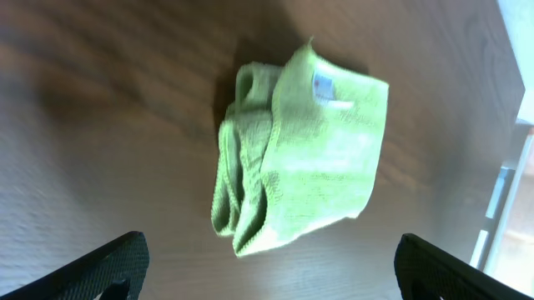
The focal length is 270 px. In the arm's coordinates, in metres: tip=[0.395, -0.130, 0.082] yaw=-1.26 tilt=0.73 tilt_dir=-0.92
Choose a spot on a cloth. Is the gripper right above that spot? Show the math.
Cloth: pixel (301, 130)
Going straight down, the gripper lands at: (169, 179)
Gap right in the image ~ 0.066 m
Gap up in the image ~ 0.029 m
Image right, in the arm's axes = (cos(yaw), sin(yaw)) = (cos(-1.26), sin(-1.26)) = (0.306, -0.952)
Image up, in the arm's axes = (-sin(yaw), cos(yaw)) = (0.952, 0.306)
Move = gap right * image right + gap up * image up = 0.066 * (0.306, -0.952) + 0.029 * (0.952, 0.306) = (0.048, -0.054) m
Goal = tip + move = (0.395, -0.130) + (0.048, -0.054) = (0.443, -0.184) m
Distance to move = sqrt(0.048**2 + (-0.054)**2) = 0.072 m
Lined up (within 0.02 m)? 0.072 >= 0.02, so no
